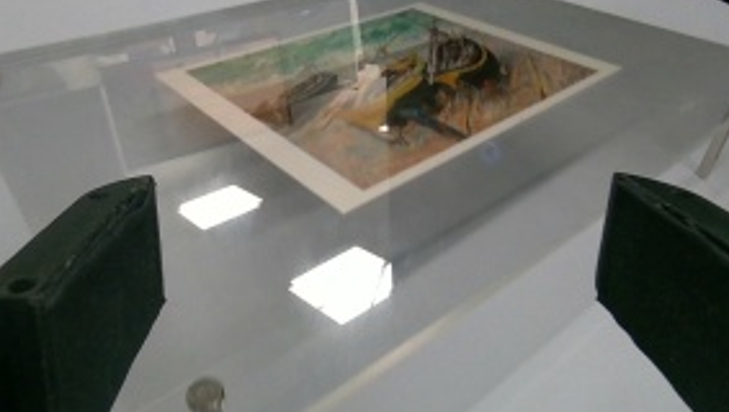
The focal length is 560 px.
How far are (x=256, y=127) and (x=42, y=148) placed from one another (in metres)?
0.094

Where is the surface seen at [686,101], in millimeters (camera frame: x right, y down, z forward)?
(137, -45, 247)

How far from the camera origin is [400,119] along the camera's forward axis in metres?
0.218

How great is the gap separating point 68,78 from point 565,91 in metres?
0.229

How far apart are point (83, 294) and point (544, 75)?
0.234m

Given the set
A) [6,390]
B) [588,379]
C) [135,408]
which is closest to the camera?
[6,390]

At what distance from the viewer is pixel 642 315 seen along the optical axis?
89 millimetres

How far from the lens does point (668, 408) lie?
21.8 cm

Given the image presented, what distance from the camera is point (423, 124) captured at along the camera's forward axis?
8.46 inches

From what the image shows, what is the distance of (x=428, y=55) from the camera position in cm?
27.3

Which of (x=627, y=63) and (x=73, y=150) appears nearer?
(x=73, y=150)

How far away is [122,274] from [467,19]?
0.284m

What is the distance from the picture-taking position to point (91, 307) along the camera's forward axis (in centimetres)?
6.9

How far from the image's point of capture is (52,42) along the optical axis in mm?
273

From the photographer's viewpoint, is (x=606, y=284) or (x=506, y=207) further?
(x=506, y=207)

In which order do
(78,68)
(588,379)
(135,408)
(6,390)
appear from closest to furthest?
(6,390)
(135,408)
(588,379)
(78,68)

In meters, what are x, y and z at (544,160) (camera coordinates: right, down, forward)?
(0.064, -0.017, 0.206)

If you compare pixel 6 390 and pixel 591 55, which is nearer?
pixel 6 390

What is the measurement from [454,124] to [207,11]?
188 mm

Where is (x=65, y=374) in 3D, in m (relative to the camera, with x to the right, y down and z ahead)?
(-0.035, 0.020, 0.063)

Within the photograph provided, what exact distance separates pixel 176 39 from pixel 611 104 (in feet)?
0.704

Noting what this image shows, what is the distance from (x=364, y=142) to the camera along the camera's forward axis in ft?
0.663

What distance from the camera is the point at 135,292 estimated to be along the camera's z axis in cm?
8.1
